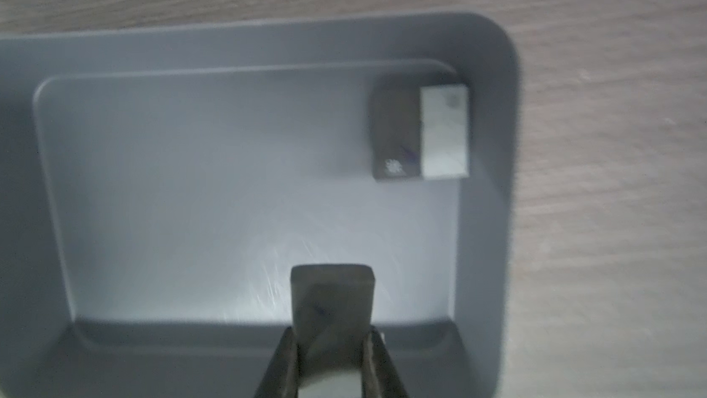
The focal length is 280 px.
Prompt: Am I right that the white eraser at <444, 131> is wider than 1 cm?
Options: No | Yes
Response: Yes

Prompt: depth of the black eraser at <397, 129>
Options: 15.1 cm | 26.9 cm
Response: 15.1 cm

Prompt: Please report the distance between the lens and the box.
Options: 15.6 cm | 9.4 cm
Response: 15.6 cm

